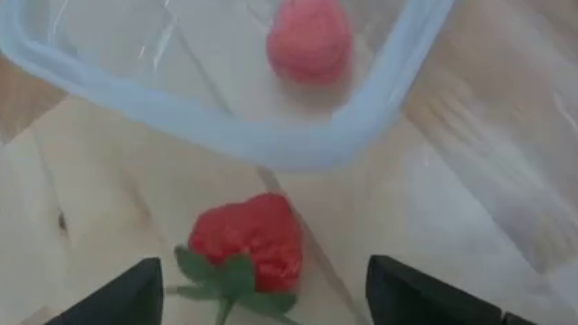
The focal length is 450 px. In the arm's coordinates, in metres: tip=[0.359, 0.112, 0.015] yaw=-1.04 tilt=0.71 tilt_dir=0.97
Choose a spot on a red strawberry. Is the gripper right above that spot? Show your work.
Red strawberry: pixel (249, 238)
Where the gripper would land: (276, 276)
Error right in the picture ~ -0.006 m
Error up in the picture ~ 0.009 m
Picture right, in the arm's axes = (cos(yaw), sin(yaw)) = (cos(-1.04), sin(-1.04)) = (0.506, -0.862)
Picture up, in the arm's axes = (-sin(yaw), cos(yaw)) = (0.862, 0.506)
Move = error right * picture right + error up * picture up = -0.006 * (0.506, -0.862) + 0.009 * (0.862, 0.506) = (0.005, 0.010) m
Goal = tip + move = (0.359, 0.112) + (0.005, 0.010) = (0.364, 0.122) m
Length of the move = sqrt(0.005**2 + 0.010**2) = 0.011 m
Lined up (within 0.02 m)? 0.011 < 0.02, so yes
